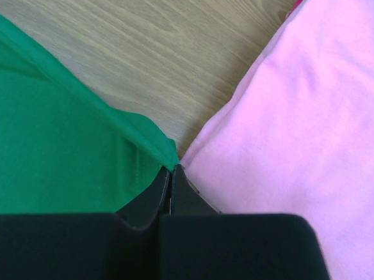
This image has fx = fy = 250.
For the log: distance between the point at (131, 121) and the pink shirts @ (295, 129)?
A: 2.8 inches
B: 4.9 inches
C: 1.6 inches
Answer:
B: 4.9 inches
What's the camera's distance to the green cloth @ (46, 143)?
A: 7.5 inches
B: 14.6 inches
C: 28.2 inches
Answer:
A: 7.5 inches
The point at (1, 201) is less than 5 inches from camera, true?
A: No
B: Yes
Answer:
A: No
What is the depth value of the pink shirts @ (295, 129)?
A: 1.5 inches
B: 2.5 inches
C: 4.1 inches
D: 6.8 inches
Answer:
D: 6.8 inches
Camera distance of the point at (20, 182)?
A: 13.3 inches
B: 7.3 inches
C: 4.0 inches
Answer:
B: 7.3 inches
